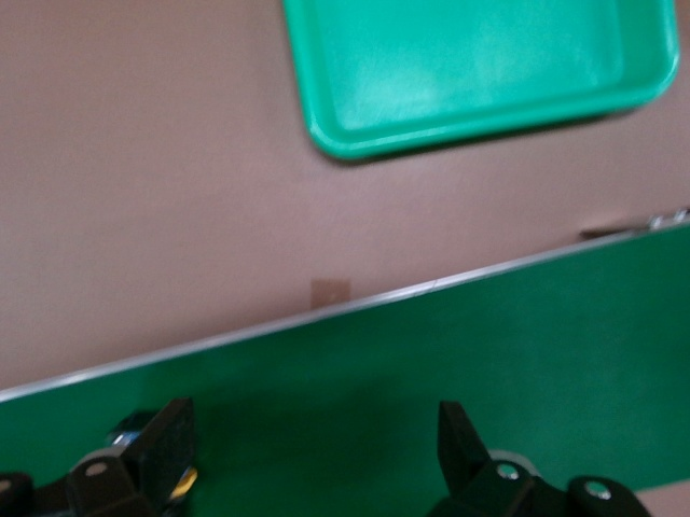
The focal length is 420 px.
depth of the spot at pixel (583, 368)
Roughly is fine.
9 inches
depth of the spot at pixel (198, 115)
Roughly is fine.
12 inches
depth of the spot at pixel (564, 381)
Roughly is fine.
9 inches
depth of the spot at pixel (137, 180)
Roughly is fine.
12 inches
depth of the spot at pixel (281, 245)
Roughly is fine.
12 inches
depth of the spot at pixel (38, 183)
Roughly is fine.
12 inches
